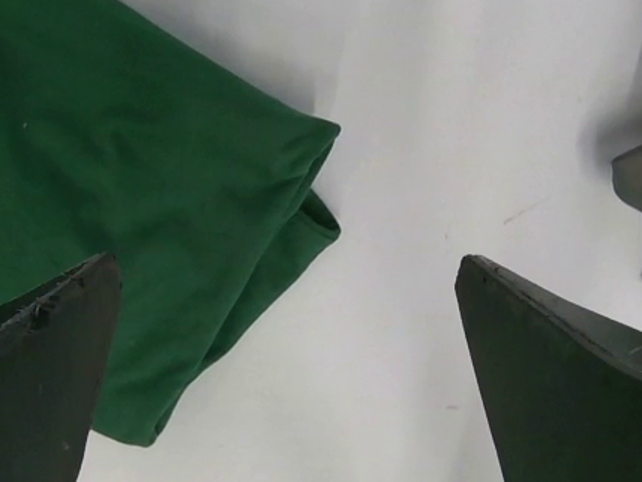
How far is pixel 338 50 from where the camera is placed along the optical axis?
1.036 ft

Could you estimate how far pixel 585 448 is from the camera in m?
0.090

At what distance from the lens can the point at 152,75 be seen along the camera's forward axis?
271 millimetres

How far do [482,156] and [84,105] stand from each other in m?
0.225

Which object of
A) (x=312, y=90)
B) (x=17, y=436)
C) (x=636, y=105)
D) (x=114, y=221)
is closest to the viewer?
(x=17, y=436)

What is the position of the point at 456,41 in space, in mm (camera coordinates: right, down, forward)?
(76, -113, 327)

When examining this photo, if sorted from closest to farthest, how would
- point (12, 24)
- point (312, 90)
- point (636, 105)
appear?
1. point (12, 24)
2. point (312, 90)
3. point (636, 105)

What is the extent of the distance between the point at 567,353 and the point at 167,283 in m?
0.242

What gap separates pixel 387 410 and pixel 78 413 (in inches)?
12.10

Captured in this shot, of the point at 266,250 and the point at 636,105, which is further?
the point at 636,105

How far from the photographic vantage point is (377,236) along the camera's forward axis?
35.8cm

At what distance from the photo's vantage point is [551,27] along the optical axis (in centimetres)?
33.4

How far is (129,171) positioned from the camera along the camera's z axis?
281 millimetres

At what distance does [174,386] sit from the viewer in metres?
0.323

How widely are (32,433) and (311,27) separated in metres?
0.260

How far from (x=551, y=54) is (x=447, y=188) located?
3.84 inches

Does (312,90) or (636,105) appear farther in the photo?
(636,105)

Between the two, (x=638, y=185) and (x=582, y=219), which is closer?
(x=638, y=185)

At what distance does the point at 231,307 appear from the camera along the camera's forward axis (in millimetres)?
318

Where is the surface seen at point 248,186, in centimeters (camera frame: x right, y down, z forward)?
(-3.7, -2.8, 29.4)

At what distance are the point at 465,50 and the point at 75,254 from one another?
0.783 feet

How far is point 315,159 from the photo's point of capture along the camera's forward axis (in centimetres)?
29.8

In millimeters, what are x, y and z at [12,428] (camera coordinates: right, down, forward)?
(-50, 30, 93)
